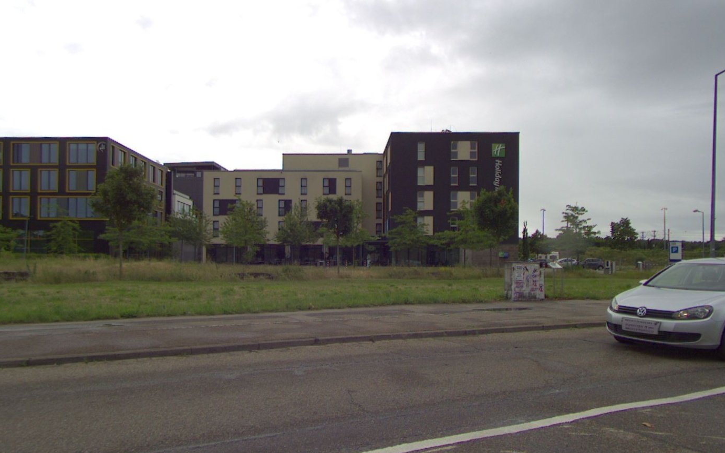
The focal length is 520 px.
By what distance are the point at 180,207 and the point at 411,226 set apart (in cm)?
2698

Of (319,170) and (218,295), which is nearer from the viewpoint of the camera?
(218,295)

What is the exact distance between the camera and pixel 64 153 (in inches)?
2515

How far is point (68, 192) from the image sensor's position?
209 feet

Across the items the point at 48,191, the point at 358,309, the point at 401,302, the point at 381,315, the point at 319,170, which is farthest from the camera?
the point at 319,170

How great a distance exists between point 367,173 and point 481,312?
68.0 meters

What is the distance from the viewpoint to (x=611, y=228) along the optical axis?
61486mm

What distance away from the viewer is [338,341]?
24.8 feet

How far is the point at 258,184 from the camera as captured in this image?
7472 cm

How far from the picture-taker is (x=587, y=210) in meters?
43.9

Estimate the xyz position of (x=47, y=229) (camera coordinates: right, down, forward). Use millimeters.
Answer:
(-36566, 277, 56876)

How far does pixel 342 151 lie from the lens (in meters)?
78.2

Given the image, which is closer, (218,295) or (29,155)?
(218,295)

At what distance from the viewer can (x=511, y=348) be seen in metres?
7.64

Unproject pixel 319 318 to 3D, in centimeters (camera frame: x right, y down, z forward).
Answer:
(-81, 164, 953)

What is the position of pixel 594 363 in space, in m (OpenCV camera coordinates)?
(2.98, 1.71, 6.92)

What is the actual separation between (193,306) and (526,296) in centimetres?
905

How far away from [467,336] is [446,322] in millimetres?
924

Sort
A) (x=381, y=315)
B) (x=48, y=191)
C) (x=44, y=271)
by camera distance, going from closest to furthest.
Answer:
1. (x=381, y=315)
2. (x=44, y=271)
3. (x=48, y=191)

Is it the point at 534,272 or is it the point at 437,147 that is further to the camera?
the point at 437,147

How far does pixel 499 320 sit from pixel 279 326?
14.3 ft

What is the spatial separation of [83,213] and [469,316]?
215 ft

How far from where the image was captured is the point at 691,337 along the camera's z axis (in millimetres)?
8720
